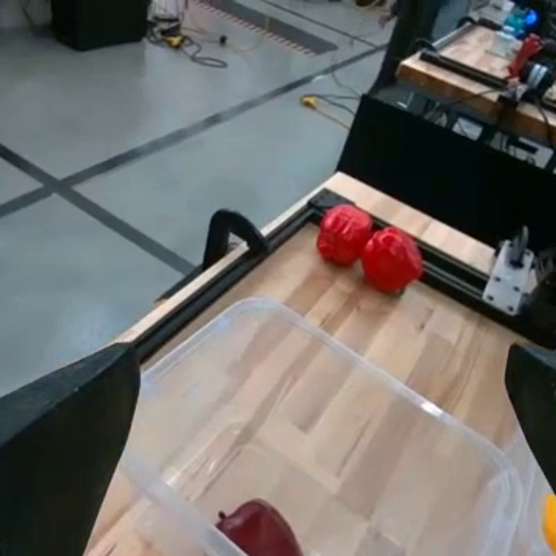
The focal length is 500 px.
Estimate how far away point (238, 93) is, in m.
3.279
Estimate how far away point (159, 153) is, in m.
2.531
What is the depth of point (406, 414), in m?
0.390
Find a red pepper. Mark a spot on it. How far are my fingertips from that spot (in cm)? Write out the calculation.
Where the fingertips would meet: pixel (329, 369), depth ≈ 11.0 cm
Red pepper: pixel (346, 223), depth ≈ 71.4 cm
Ahead = object depth − fingertip depth = 71.4 − 11.0 = 60.4 cm
Right of the fingertips ≈ 8.1 cm
Down from the fingertips ≈ -10.3 cm
Total distance = √(ahead² + right² + down²) = √(60.4² + 8.1² + (-10.3)²) = 61.8 cm
